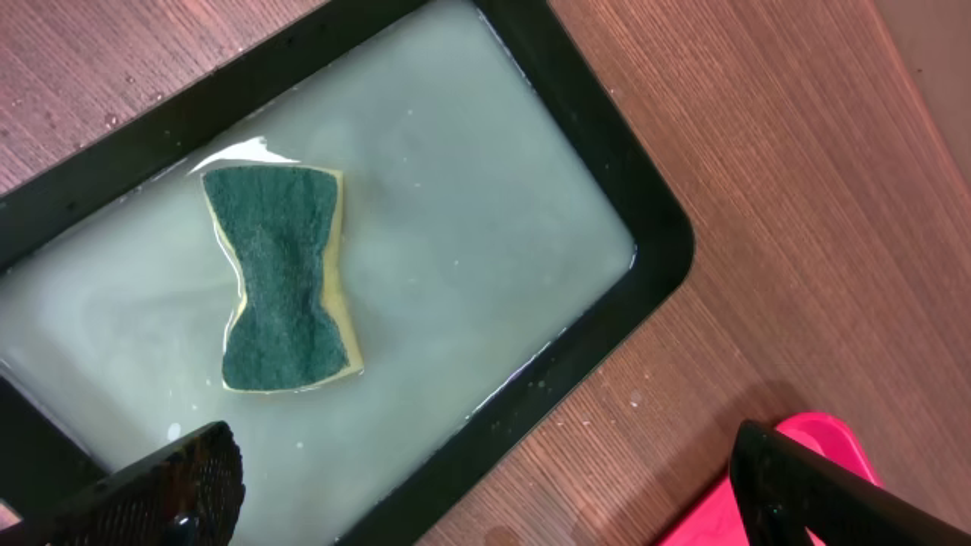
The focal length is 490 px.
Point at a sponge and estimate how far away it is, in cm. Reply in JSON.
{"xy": [275, 203], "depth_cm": 18.9}
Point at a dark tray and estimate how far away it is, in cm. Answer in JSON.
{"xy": [99, 173], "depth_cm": 17.6}
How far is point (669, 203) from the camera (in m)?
0.236
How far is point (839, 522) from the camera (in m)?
0.067
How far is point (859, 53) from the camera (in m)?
0.333
